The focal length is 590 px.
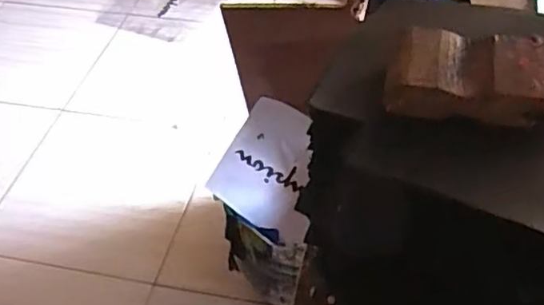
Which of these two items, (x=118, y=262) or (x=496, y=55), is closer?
(x=496, y=55)

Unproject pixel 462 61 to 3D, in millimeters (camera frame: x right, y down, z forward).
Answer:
(104, -50, 314)

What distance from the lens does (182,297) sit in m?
1.106

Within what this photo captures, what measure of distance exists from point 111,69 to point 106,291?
628mm

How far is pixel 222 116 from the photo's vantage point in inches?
55.04

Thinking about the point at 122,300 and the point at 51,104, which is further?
the point at 51,104

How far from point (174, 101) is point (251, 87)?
556mm

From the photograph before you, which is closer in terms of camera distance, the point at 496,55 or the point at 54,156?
the point at 496,55

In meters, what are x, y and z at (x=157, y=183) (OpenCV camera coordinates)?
(-0.245, 0.065, 1.288)

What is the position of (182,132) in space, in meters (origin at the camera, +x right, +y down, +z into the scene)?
(-0.207, -0.046, 1.388)

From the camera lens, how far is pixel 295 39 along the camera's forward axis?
2.696 ft

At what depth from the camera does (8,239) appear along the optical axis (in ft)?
4.005

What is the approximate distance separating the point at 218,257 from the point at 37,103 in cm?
65.8

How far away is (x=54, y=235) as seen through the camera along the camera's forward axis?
1221mm

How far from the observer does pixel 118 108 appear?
4.747 ft

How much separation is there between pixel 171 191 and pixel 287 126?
40.2 cm

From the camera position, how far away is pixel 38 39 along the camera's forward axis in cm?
161.4

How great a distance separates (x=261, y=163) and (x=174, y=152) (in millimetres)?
424

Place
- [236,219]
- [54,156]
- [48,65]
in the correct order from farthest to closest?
[48,65] > [54,156] > [236,219]

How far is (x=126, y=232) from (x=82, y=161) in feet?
0.797

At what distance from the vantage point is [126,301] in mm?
1124

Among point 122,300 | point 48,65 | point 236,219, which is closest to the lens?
point 236,219

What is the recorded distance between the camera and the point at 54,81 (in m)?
1.505
